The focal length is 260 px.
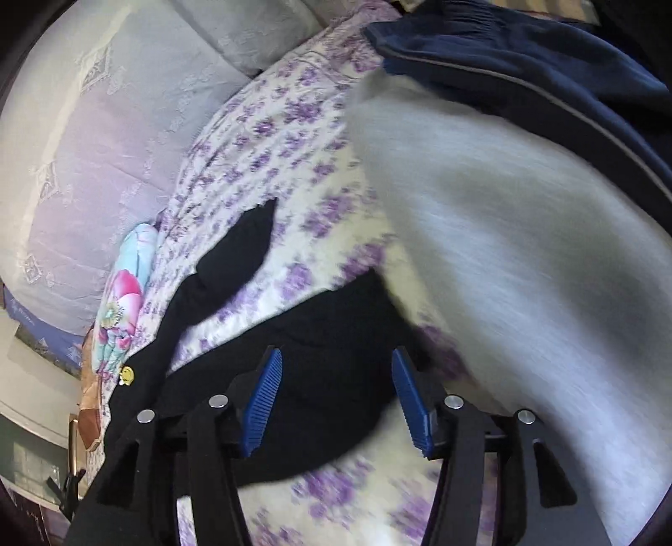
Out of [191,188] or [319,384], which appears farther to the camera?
[191,188]

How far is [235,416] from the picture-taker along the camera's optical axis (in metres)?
0.07

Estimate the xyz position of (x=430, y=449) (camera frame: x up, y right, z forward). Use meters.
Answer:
(-0.047, 0.027, 0.060)

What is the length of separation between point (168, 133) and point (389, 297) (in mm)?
779

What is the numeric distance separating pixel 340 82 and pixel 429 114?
0.47m

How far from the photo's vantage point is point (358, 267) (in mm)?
209

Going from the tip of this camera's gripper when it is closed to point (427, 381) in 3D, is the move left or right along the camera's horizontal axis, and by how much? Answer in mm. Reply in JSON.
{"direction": "right", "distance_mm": 32}

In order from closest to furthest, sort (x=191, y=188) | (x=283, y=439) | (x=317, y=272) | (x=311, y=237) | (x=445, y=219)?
(x=445, y=219), (x=283, y=439), (x=317, y=272), (x=311, y=237), (x=191, y=188)

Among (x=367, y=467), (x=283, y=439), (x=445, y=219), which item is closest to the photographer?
(x=445, y=219)

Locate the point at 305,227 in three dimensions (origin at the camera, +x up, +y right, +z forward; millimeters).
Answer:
(67, -36, 289)

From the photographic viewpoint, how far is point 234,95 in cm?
52.3

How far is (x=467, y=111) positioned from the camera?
0.339 feet

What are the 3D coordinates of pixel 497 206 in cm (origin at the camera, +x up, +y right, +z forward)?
(3.2, 6.5, 8.6)

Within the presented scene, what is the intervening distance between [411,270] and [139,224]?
96.3 cm

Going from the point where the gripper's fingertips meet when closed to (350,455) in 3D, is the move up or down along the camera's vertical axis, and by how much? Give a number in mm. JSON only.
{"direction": "down", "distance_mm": 71}

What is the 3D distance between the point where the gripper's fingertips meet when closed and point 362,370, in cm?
3.8

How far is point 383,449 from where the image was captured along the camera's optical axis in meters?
0.13

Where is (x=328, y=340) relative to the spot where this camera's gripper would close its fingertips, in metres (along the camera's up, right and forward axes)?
(-0.003, -0.008, 0.055)

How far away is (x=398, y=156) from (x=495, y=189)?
0.06m

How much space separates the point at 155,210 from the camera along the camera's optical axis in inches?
28.42

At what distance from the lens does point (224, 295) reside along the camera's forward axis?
310mm

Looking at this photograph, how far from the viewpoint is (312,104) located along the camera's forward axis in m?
0.46

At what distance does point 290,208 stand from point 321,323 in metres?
0.20

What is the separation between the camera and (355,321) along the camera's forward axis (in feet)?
0.59

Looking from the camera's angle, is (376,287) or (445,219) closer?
(445,219)

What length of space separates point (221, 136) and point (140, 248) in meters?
0.45

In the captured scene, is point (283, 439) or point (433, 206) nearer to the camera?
point (433, 206)
